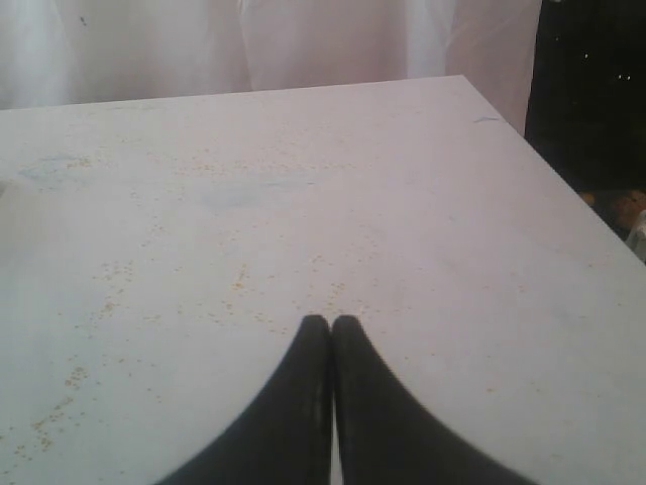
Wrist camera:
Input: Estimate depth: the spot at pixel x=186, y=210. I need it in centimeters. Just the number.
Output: 45.6
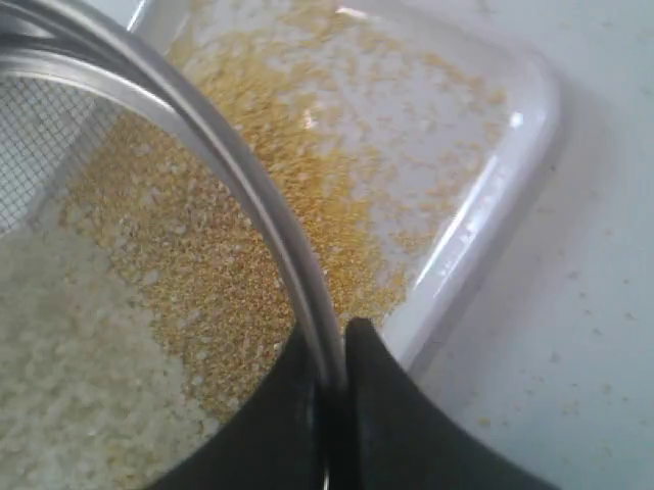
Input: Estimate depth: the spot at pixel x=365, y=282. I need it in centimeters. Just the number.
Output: 20.4
